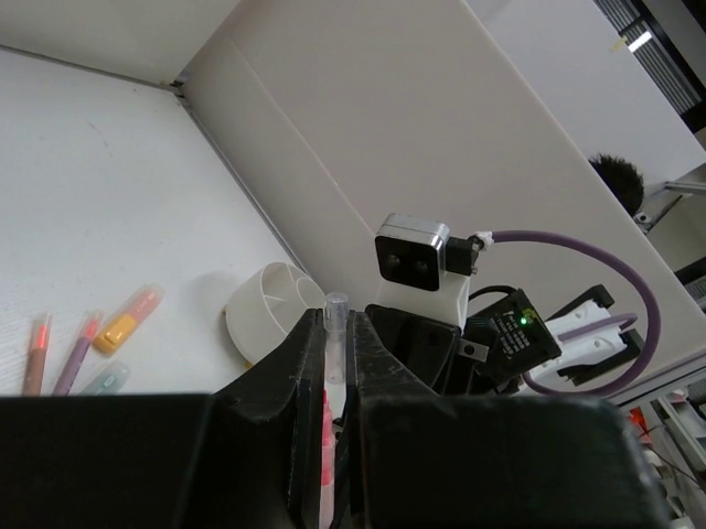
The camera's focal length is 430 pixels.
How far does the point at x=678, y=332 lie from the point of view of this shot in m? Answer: 0.740m.
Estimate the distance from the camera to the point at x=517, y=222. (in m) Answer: 0.783m.
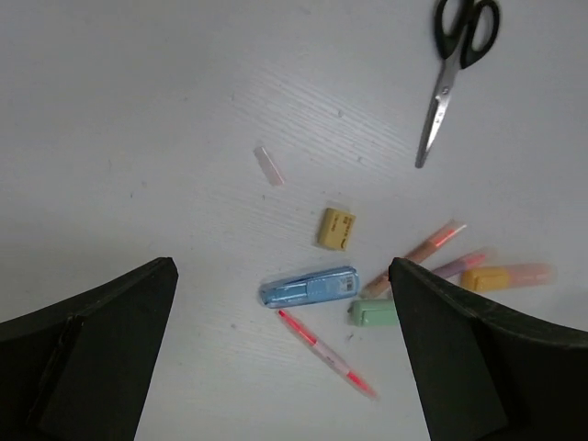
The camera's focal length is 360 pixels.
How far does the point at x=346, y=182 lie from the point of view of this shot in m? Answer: 0.307m.
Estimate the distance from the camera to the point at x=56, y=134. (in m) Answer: 0.239m.
